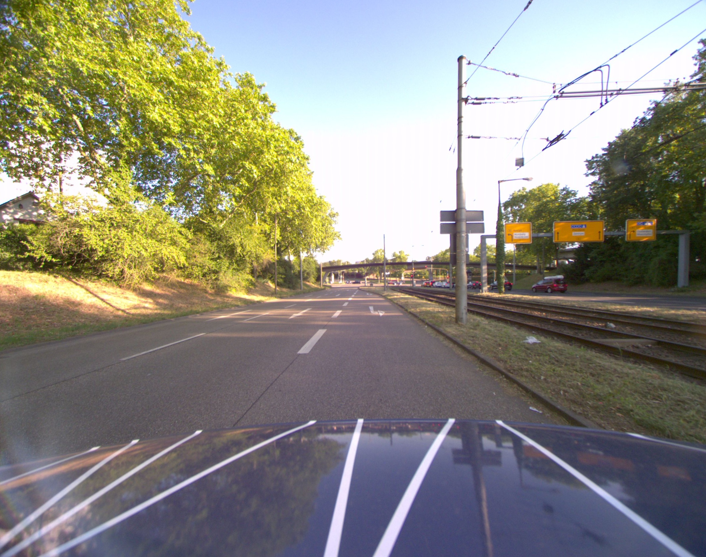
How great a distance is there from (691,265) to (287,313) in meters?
38.2

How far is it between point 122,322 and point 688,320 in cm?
2157

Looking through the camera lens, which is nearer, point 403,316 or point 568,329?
point 568,329

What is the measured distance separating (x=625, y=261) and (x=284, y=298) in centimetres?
4449

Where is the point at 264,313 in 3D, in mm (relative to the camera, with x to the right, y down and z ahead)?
(-5141, 2032, 15744)

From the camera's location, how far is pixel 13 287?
471 inches

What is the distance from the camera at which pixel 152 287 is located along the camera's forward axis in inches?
721

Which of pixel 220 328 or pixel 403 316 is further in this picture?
pixel 403 316

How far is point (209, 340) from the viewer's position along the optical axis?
8.43 metres

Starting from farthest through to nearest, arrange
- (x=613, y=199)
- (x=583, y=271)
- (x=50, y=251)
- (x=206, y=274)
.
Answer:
(x=583, y=271), (x=613, y=199), (x=206, y=274), (x=50, y=251)

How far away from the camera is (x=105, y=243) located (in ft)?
44.6

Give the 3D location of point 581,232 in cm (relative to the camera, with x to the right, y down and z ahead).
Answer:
(2167, -429, 2500)

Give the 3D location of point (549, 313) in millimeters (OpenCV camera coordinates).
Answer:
(8899, 1620, 11886)

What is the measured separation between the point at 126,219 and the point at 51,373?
12.1 meters

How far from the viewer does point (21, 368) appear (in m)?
6.12

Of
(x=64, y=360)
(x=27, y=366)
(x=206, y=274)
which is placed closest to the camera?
(x=27, y=366)

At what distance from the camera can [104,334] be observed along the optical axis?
31.9 feet

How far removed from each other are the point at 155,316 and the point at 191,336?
601cm

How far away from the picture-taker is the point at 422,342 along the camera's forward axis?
7.12 meters

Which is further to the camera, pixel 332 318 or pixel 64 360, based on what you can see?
pixel 332 318

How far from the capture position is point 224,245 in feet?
87.8

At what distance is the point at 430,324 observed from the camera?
29.8 feet

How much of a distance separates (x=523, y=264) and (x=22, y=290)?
7359cm
